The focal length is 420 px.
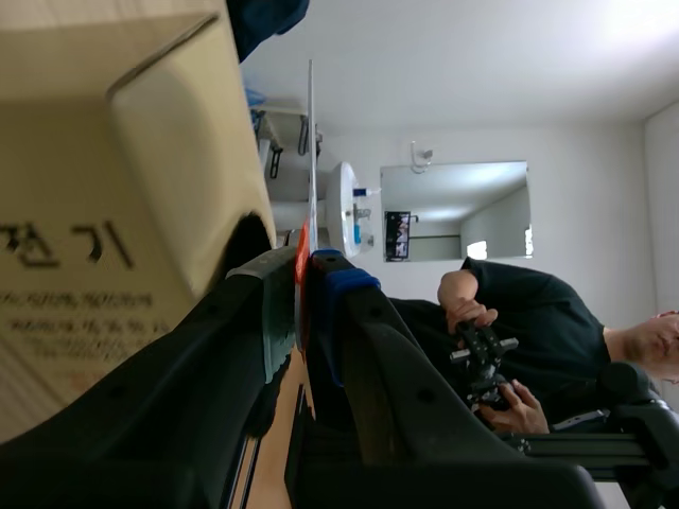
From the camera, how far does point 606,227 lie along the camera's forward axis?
86.52 inches

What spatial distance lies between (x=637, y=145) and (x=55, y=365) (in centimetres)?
267.5

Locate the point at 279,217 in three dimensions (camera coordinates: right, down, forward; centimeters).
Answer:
(-37.2, -19.1, 232.8)

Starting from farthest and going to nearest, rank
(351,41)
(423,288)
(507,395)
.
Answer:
(423,288), (351,41), (507,395)

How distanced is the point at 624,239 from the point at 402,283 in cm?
120.9

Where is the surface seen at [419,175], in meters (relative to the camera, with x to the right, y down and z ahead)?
(0.430, -0.448, 2.431)

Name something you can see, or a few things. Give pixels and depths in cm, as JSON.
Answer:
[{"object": "person", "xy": [520, 317], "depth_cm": 100.8}]

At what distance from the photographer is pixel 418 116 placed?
2156mm

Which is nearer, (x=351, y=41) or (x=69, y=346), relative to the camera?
(x=69, y=346)

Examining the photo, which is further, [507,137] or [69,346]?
[507,137]

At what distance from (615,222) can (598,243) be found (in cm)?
14.3

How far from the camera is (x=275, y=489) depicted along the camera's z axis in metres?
0.610

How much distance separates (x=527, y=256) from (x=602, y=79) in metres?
0.920

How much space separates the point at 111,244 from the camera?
13.5cm

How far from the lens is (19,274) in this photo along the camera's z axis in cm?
14.6

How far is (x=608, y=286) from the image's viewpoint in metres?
2.189

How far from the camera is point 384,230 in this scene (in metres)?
2.525

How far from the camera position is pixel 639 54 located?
1568mm
